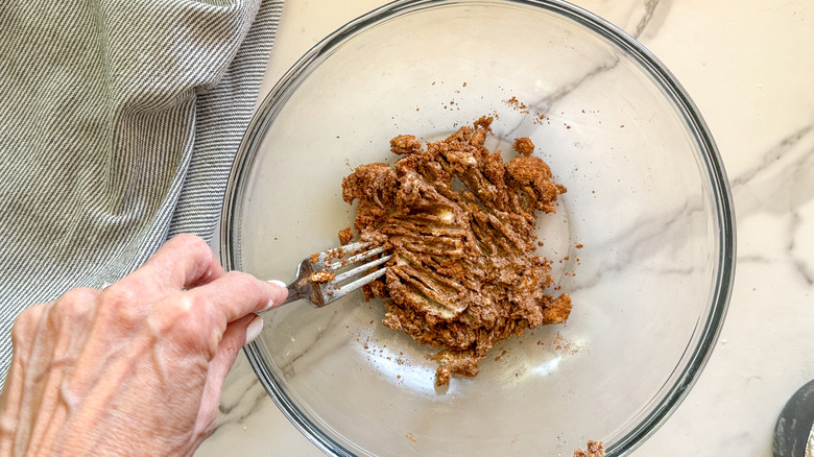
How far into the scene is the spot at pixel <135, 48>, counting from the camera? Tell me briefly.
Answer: Roughly 15.0 in from the viewpoint.
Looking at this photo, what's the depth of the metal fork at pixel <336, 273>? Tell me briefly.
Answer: That's 15.6 in.
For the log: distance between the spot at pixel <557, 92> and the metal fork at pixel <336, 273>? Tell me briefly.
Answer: Close to 5.8 in.
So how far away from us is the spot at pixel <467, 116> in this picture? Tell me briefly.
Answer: The camera is 16.0 in from the spot at pixel <467, 116>.
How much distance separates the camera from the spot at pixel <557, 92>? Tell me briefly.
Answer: 15.8 in from the camera.
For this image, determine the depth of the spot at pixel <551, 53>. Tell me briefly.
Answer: The spot at pixel <551, 53> sits about 15.6 in away.
